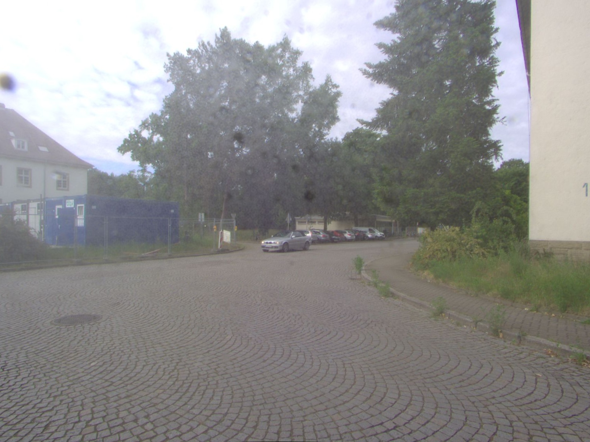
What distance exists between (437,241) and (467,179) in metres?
5.52

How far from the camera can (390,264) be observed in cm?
1604

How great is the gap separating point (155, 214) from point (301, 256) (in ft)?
31.0

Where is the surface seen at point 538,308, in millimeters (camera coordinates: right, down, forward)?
(4515, 1559, 6900)

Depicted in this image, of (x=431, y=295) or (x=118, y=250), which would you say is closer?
(x=431, y=295)

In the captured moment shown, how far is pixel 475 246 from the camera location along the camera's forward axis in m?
12.4

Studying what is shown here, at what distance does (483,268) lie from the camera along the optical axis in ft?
35.9

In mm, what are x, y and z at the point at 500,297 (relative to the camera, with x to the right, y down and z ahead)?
(4392, 1567, 7923)

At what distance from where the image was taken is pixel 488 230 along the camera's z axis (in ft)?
42.7

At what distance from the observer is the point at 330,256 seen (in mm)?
21172

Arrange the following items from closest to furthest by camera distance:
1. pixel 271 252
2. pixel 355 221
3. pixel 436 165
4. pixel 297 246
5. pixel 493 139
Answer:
pixel 436 165 → pixel 493 139 → pixel 271 252 → pixel 297 246 → pixel 355 221

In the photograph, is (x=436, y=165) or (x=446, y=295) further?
(x=436, y=165)

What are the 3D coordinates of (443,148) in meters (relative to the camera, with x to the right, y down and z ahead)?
(6.44, -3.03, 16.04)

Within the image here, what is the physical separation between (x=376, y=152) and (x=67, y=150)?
4663 centimetres

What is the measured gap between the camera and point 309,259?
60.4 feet

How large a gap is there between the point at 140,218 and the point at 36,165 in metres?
32.2

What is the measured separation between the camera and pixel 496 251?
40.9 ft

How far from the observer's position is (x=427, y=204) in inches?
615

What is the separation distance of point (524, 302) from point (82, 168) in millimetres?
52942

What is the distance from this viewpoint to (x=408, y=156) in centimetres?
1825

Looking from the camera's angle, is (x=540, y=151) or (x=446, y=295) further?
(x=540, y=151)

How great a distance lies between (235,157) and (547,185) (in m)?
32.4

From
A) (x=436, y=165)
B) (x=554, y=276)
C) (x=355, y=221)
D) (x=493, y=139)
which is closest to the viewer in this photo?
(x=554, y=276)
